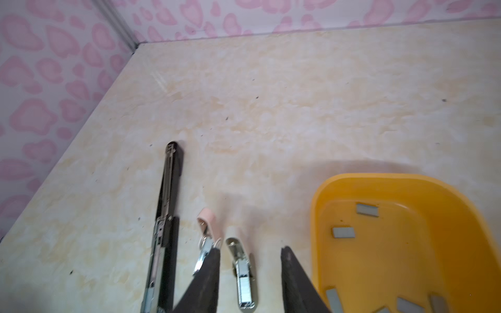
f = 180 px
Horizontally, the yellow tray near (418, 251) is offset from the gripper to the right.
For the fingertips to be even with the yellow tray, the arm must advance 8.4 cm.
